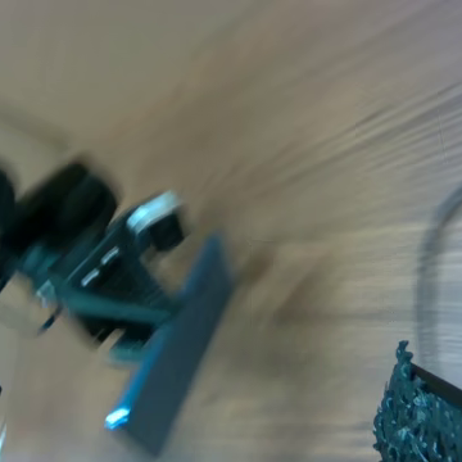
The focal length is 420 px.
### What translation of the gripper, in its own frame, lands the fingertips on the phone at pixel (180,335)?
left by 0.6 centimetres, down by 11.6 centimetres, forward by 16.1 centimetres

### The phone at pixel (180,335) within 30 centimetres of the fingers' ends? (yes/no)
yes

